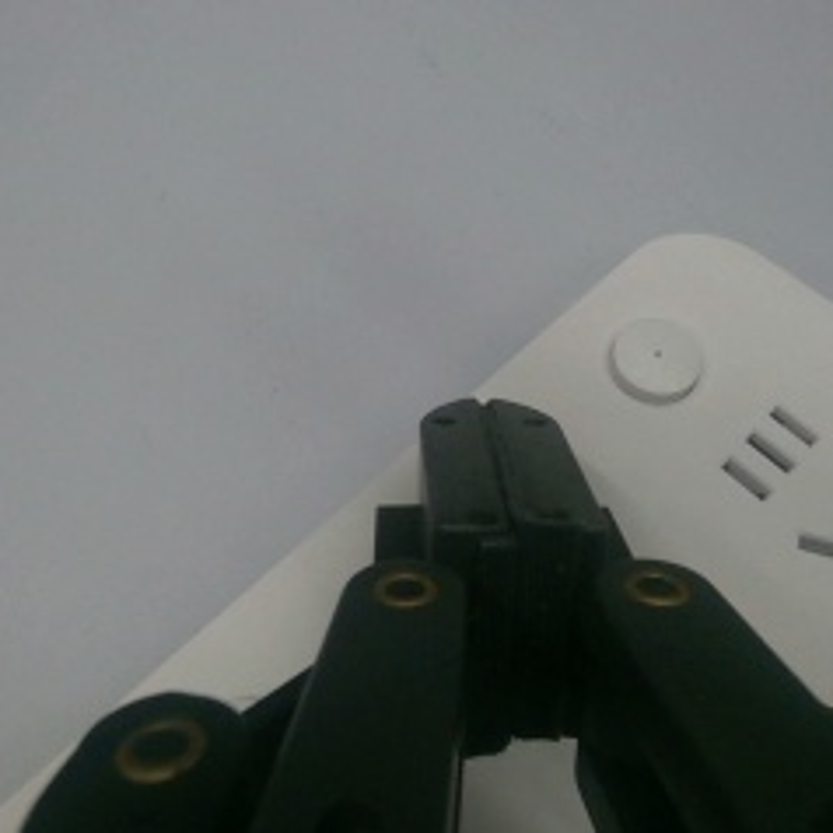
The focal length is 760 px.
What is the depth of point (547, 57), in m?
0.199
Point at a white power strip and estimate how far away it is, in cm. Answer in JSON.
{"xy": [789, 460], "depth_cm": 11.4}
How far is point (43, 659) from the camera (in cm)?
13.1
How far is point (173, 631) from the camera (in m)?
0.133
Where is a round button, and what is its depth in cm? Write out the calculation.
Pixel: (652, 348)
Endpoints: (610, 362), (701, 362)
Size in the image = 701 - 610 = 91 px
Real size ~ 1.5 cm
Distance = focal length * real size / size in the image = 760 * 1.5 / 91 = 12.5 cm
